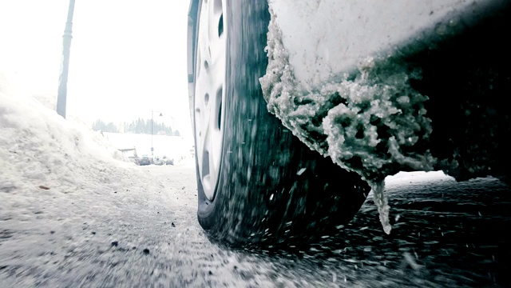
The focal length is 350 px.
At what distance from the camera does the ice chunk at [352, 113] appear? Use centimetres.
40.1
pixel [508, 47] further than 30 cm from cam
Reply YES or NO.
YES
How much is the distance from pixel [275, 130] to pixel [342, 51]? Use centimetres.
12.1
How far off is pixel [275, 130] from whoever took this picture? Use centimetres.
41.8
